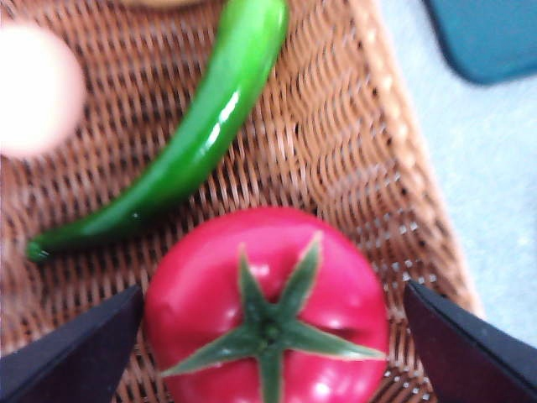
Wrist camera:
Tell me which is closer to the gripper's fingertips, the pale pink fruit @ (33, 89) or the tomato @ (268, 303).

The tomato.

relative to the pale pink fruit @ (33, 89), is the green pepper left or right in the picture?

Right.

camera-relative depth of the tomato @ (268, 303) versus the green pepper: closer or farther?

Closer.

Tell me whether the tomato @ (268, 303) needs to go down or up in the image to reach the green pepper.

Up.

